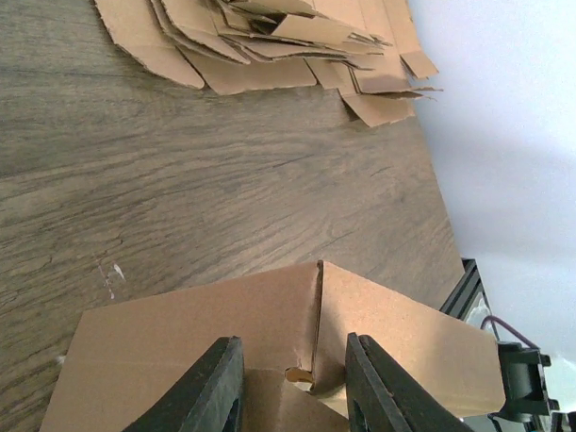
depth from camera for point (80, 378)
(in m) approximately 0.181 m
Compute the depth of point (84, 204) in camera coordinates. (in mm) approximately 249 mm
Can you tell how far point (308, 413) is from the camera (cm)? approximately 8.6 cm
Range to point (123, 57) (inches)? approximately 11.5 in
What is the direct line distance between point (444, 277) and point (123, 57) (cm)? approximately 58.6 cm
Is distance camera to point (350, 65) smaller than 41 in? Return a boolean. true
